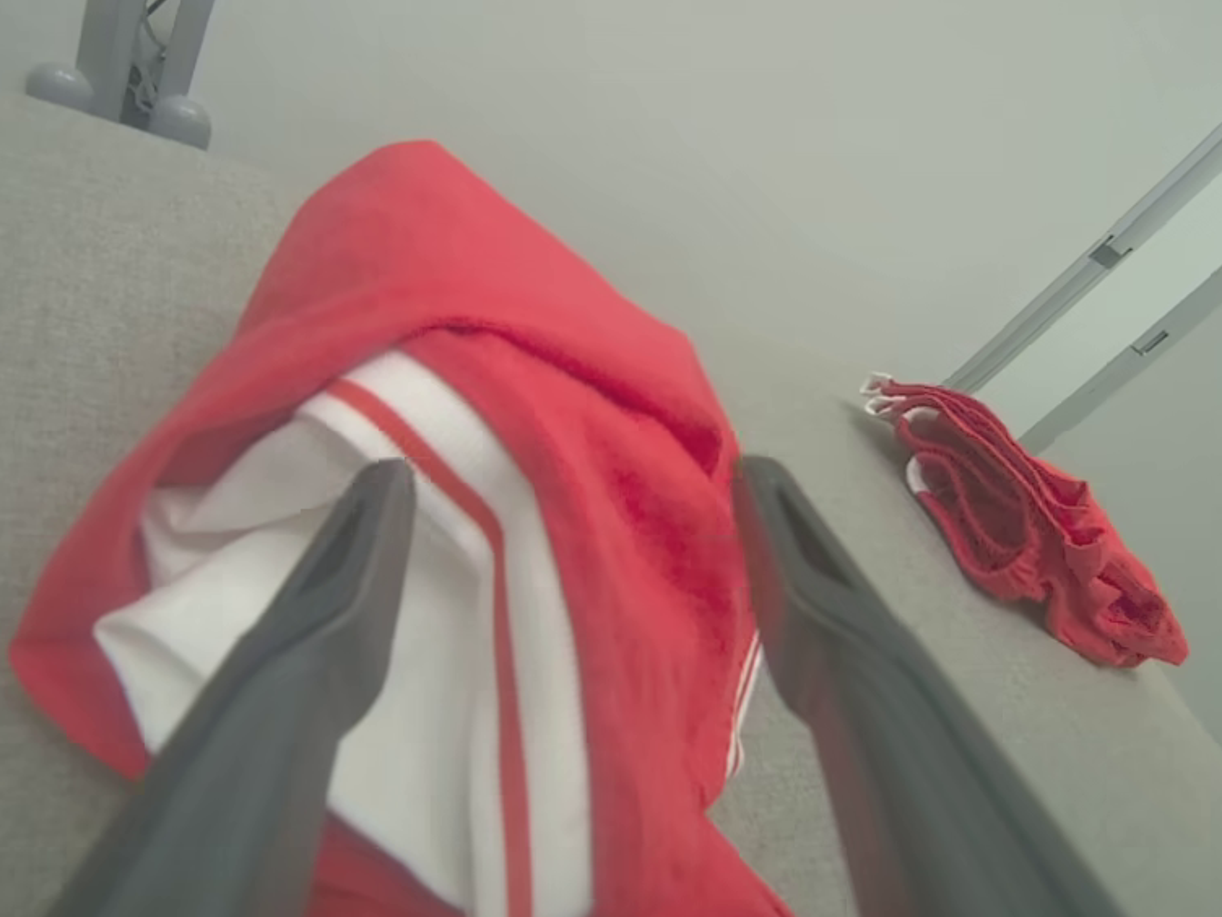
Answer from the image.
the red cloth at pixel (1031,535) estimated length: 18.2 cm
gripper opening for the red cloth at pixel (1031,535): 6.6 cm
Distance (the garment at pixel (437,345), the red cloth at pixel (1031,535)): 34.0 cm
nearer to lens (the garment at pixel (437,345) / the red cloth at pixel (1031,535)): the garment
